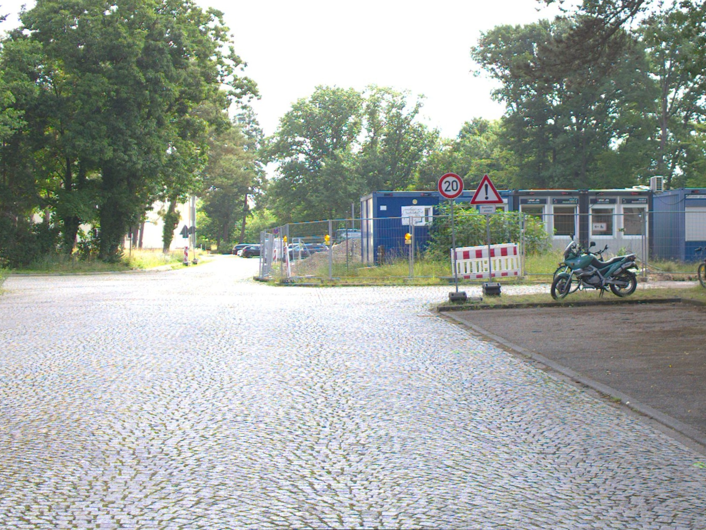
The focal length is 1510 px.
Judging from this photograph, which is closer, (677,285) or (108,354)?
(108,354)

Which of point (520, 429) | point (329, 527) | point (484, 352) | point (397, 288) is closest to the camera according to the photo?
point (329, 527)

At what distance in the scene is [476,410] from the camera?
46.7 ft

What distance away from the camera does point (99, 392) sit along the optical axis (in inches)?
586

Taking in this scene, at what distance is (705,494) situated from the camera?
9638 millimetres

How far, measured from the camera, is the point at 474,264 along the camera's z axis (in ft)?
148

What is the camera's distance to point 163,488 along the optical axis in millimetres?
9265

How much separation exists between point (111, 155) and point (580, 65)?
44.3 m

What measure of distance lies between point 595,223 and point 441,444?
4146cm

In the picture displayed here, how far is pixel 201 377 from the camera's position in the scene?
659 inches

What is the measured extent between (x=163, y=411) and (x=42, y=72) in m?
65.2

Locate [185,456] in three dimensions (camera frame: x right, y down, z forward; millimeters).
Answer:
(-1173, 1338, 10642)

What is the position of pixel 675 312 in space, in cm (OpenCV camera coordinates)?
(642, 94, 3005)

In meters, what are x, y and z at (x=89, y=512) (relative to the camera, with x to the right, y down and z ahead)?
(-1.45, 1.35, 8.32)

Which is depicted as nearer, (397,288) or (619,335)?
(619,335)

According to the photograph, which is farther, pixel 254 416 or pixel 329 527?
pixel 254 416

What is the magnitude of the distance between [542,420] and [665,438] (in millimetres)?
1291

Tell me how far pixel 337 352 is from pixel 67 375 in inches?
203

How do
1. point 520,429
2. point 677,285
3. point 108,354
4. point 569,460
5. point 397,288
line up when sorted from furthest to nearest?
1. point 397,288
2. point 677,285
3. point 108,354
4. point 520,429
5. point 569,460

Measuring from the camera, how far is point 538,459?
11.1 metres

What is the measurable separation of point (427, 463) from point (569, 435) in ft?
6.93

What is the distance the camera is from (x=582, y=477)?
10285 mm

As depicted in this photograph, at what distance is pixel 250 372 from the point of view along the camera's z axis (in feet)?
57.3
